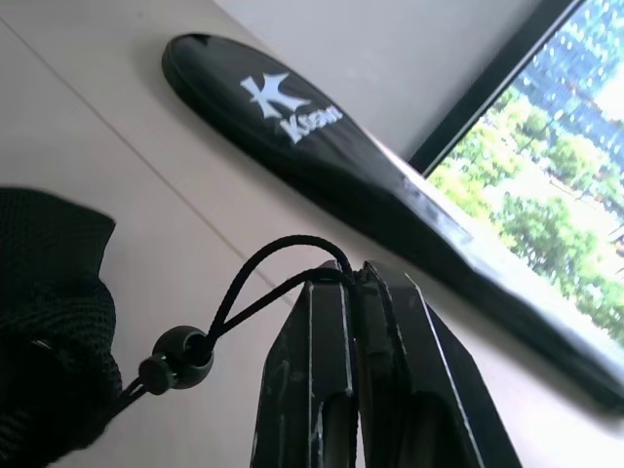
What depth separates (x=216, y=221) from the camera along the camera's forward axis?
0.31 m

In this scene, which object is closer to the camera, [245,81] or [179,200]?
[179,200]

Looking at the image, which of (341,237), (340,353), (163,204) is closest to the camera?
(340,353)

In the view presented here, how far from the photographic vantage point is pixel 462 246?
15.17 inches

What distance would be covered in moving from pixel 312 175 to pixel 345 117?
0.523 ft

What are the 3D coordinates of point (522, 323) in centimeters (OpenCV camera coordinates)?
(22.8, 9.3, 40.3)

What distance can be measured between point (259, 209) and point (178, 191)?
0.07m

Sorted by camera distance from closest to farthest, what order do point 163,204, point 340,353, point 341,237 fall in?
1. point 340,353
2. point 163,204
3. point 341,237

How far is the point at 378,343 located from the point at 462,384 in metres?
0.01

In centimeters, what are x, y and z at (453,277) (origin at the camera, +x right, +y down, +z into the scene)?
(14.8, 4.2, 38.6)

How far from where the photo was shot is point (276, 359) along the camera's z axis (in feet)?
0.22

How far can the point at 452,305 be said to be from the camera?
0.40 metres

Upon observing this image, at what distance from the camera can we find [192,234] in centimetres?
28.2

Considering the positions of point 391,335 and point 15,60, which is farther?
point 15,60

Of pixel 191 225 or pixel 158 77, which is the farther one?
pixel 158 77

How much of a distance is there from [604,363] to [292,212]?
1.268ft

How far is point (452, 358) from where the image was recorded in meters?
0.06

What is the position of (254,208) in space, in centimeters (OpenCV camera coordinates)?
(-4.8, -2.5, 34.8)

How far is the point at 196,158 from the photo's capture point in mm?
349

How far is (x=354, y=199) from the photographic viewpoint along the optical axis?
0.37m

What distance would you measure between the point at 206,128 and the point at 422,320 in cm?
36.9

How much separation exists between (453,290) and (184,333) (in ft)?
1.14

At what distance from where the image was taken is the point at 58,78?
32.2 centimetres
